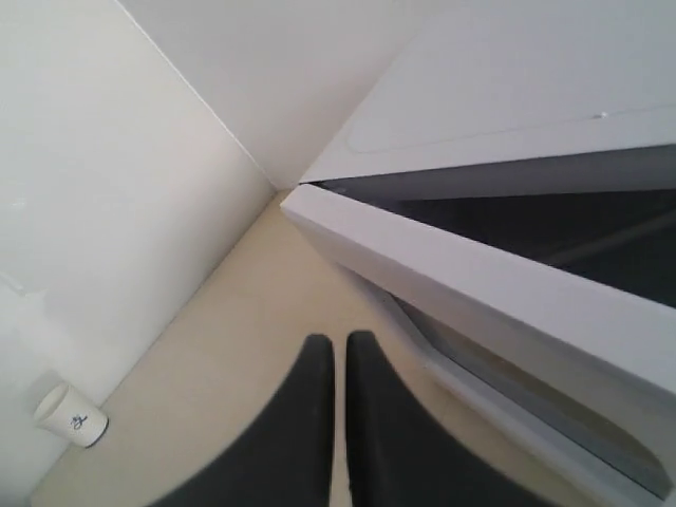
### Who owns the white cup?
The photo can't tell me who owns it.

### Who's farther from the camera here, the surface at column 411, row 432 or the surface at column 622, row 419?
surface at column 622, row 419

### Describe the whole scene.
The camera is tilted, looking over a plain tan surface with pale walls behind it. A white furniture unit on the right has a drawer pulled partly open with a dark gap above it, and a white cup with a dark mark lies at the lower left. Two dark gripper fingers reach in from the bottom edge.

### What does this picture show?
A tilted view from a gripper shows a white piece of furniture with a partly open drawer and a white cup lying on a tan surface.

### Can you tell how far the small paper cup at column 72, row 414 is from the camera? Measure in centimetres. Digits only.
77.0

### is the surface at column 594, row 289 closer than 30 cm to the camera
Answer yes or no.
Yes.

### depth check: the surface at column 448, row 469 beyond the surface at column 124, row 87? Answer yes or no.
No.

